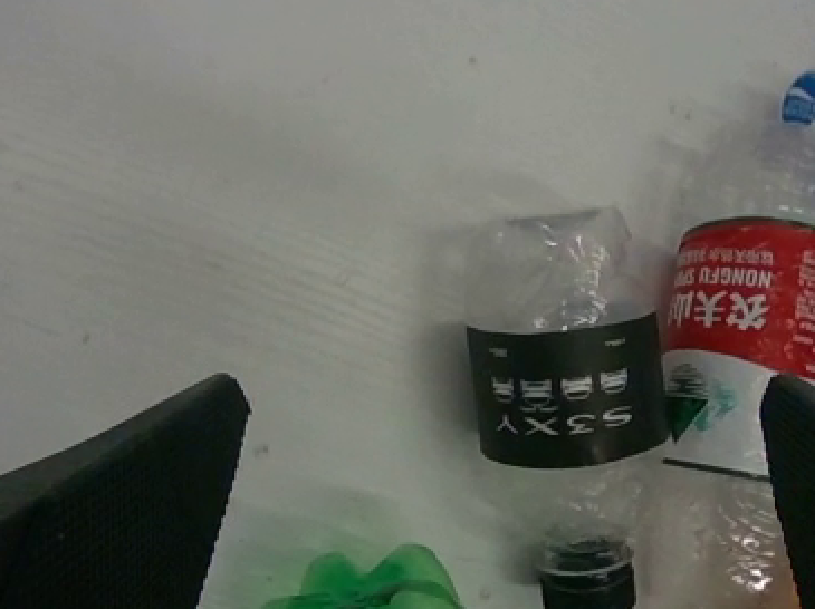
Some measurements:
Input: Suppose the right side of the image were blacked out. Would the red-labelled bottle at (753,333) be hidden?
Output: yes
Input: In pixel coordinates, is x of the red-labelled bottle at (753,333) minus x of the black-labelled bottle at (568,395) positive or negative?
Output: positive
